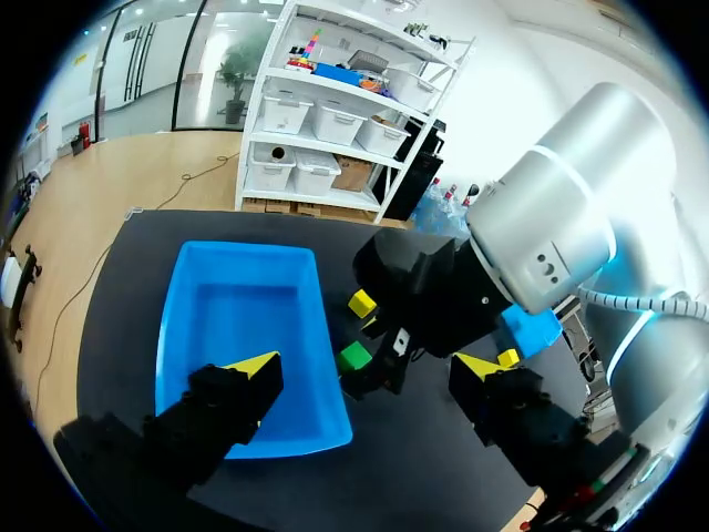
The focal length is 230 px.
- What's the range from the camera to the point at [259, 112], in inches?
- It's about 44.0 in away.
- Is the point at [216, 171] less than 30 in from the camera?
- no
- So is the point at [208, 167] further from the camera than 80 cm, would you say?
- yes
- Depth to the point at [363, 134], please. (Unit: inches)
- The point at [363, 134] sits about 55.2 in away.
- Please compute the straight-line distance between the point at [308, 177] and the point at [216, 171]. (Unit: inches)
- Roughly 35.8 in.
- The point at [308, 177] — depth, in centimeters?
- 143.4 cm or so.
